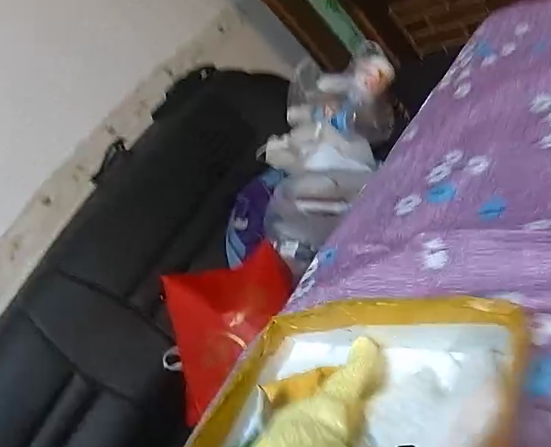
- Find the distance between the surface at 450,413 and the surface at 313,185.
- My estimate is 0.805 m.
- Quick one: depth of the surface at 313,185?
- The camera is 1.025 m from the surface at 313,185.
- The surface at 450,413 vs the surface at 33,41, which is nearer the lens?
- The surface at 450,413, I think.
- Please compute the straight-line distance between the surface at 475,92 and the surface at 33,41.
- My estimate is 1.241 m.
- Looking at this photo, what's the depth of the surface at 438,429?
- Around 0.239 m.
